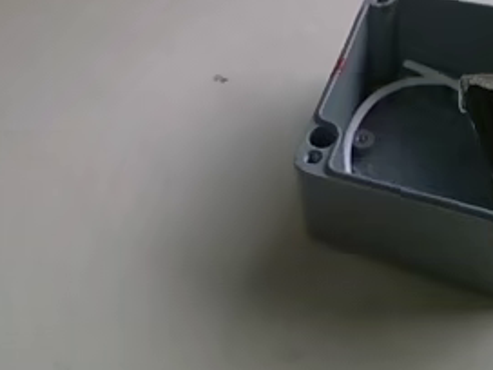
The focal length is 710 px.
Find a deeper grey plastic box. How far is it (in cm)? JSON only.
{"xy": [419, 205], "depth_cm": 18.5}
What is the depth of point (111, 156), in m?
0.27
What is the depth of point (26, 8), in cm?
33.4
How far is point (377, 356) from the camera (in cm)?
20.2
